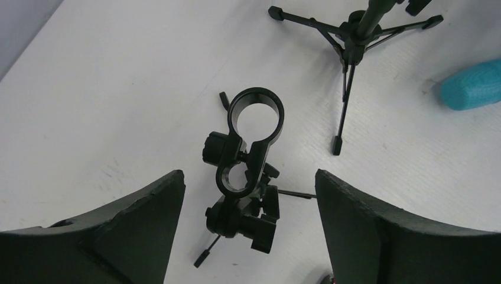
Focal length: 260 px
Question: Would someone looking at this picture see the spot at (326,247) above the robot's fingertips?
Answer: no

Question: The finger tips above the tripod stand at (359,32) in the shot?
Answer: no

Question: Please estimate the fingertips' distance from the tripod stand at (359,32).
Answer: about 178 millimeters

